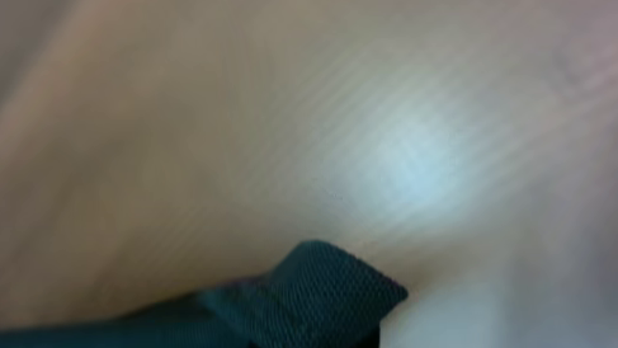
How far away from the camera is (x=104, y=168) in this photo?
15.84 inches

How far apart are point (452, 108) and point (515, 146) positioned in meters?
0.04

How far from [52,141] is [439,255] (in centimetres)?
41.4

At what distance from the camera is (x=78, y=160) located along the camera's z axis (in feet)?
1.38

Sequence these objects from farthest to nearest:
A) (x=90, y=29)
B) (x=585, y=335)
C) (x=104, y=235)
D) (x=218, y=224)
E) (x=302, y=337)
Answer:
(x=90, y=29), (x=104, y=235), (x=218, y=224), (x=585, y=335), (x=302, y=337)

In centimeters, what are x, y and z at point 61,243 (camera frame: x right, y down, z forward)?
(-26.4, 7.4, 42.5)

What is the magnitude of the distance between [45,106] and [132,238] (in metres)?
0.20

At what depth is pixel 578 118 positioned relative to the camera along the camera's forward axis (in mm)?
239

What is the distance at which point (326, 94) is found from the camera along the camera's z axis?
1.004 ft

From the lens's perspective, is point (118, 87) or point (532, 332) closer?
point (532, 332)

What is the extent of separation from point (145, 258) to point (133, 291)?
0.114ft

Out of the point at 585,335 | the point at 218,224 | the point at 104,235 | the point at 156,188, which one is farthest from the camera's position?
the point at 104,235

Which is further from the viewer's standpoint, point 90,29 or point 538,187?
point 90,29

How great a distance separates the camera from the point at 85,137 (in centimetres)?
41.7

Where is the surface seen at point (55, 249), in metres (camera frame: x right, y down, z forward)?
(-0.273, 0.081, 0.428)

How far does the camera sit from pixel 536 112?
0.815 ft

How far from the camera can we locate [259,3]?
0.34m

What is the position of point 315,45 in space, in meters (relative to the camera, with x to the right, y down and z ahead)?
(0.004, -0.097, 0.312)

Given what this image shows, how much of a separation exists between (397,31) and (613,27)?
121 mm

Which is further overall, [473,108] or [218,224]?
[218,224]

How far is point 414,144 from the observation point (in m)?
0.28

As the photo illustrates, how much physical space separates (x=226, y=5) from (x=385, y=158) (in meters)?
0.19

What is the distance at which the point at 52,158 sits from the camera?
43.9 centimetres
